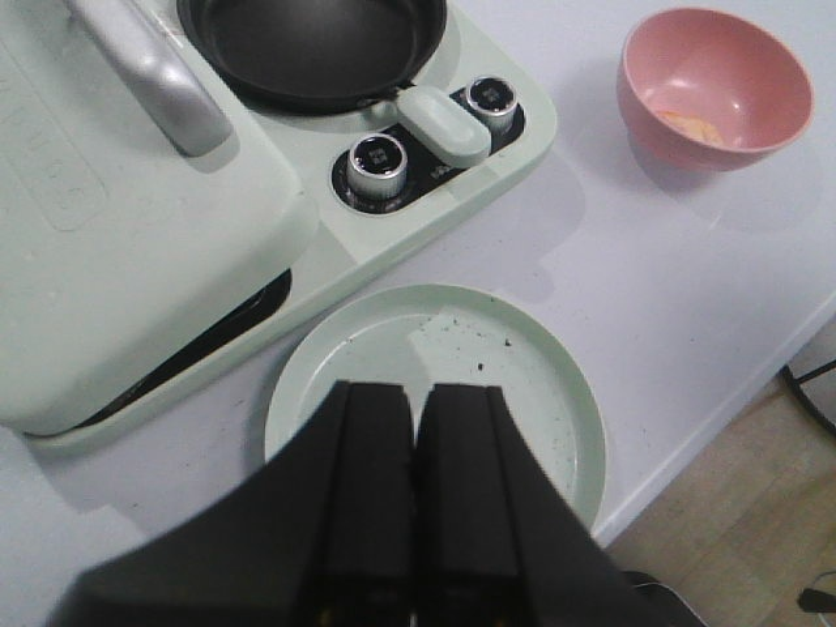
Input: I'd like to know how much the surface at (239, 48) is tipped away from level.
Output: 1°
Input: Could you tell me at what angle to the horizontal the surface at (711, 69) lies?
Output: 45°
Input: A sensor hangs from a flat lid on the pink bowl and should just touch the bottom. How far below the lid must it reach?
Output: 47 millimeters
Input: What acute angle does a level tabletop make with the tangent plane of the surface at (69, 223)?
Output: 14°
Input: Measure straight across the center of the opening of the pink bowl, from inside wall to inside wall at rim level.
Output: 128 millimeters
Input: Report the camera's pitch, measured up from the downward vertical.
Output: 26°
